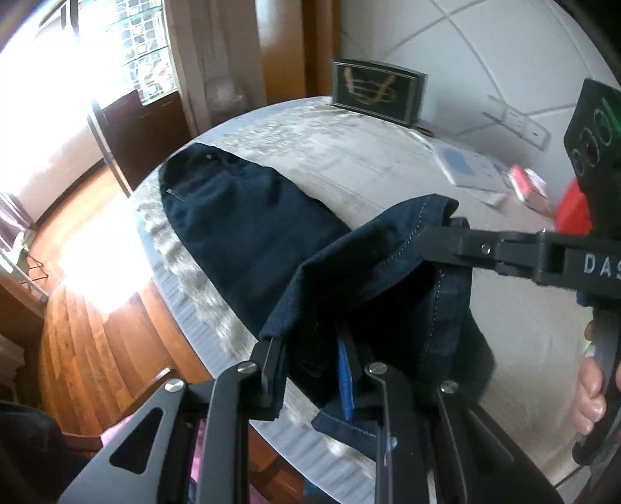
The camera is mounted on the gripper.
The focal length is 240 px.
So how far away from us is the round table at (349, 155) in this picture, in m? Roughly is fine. 0.49 metres, roughly.
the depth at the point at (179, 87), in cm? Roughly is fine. I'd estimate 114 centimetres.
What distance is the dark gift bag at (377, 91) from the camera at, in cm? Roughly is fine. I'd estimate 55 centimetres.
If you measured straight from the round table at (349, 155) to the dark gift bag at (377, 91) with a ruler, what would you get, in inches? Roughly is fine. Estimated: 12 inches.
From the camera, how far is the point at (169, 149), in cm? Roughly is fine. Depth: 144 centimetres.
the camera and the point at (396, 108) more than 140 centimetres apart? no
